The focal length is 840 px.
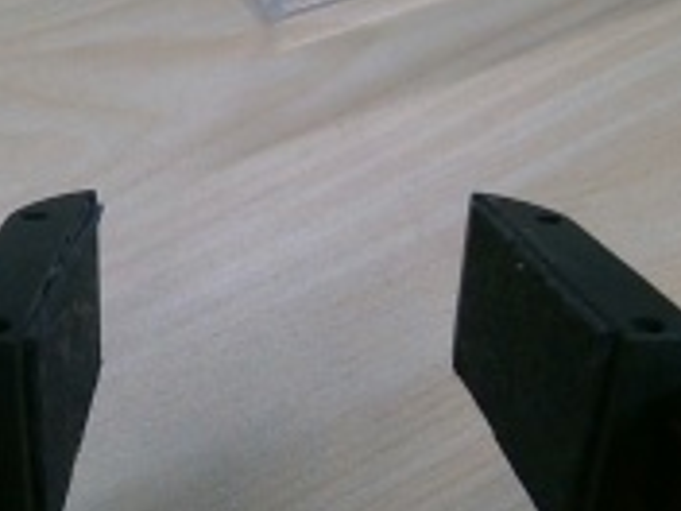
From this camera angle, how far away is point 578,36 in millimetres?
206

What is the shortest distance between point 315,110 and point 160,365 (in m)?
0.067

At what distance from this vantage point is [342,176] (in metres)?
0.168

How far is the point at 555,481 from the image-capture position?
0.081 metres

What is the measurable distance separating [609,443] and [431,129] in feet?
0.371

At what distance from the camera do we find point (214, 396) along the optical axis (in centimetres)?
13.6

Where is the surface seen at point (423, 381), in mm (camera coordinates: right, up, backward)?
(14, -22, -147)

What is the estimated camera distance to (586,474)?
0.077 meters

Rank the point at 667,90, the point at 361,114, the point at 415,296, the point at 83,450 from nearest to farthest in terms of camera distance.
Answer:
1. the point at 83,450
2. the point at 415,296
3. the point at 361,114
4. the point at 667,90

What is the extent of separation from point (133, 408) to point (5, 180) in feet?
0.170

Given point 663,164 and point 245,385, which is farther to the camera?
point 663,164

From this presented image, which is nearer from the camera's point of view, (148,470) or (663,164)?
(148,470)

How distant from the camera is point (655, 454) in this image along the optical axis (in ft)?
0.250

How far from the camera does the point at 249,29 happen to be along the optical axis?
18.5 cm

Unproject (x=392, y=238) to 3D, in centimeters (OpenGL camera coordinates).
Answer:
(0.9, 0.3, -16.2)

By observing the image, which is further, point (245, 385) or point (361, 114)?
point (361, 114)

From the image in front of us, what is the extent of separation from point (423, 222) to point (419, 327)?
23 mm

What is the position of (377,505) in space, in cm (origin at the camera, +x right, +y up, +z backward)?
(0.5, -3.9, -13.3)

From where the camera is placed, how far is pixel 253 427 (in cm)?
13.5

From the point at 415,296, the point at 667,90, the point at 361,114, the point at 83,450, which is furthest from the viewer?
the point at 667,90

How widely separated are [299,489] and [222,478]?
12mm

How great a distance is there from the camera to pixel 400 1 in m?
0.200
